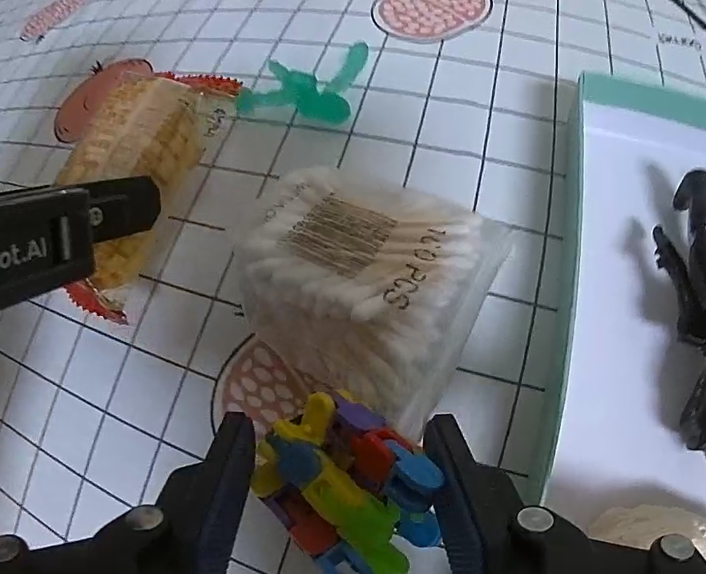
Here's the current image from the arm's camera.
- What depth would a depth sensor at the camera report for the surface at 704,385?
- roughly 12.2 centimetres
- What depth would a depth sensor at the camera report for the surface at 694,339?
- roughly 12.7 centimetres
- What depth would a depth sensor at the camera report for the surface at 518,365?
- roughly 15.9 centimetres
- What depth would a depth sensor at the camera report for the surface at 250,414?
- roughly 16.4 centimetres
